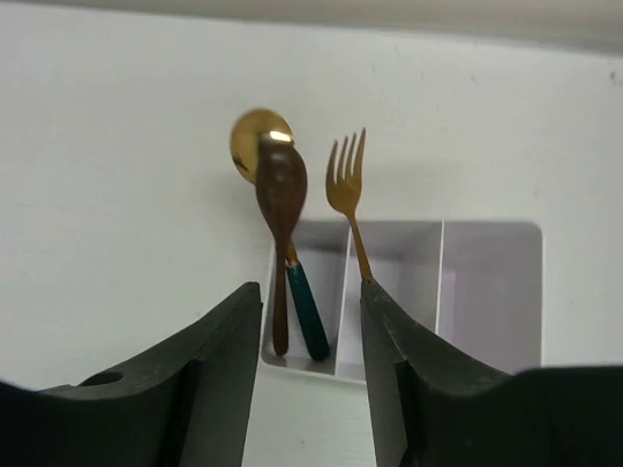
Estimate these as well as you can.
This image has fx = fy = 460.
Q1. closer one? the surface at 220,278 / the surface at 261,197
A1. the surface at 261,197

Q2. When you look at this photo, can you tell me which of the two, the surface at 188,228 or the surface at 294,193, is positioned farther away from the camera that took it?
A2. the surface at 188,228

Q3. How far are the surface at 294,193 and the surface at 315,293 from each other?
A3. around 4.3in

Q4. What is the distance between the surface at 253,69 and the surface at 188,228, measured point to point?
A4. around 5.9in

Q5. Is the surface at 315,293 less than 10in from the camera?
A5. no

Q6. Please compute the straight-line distance between the surface at 419,143 and the surface at 261,197.
A6. around 6.9in

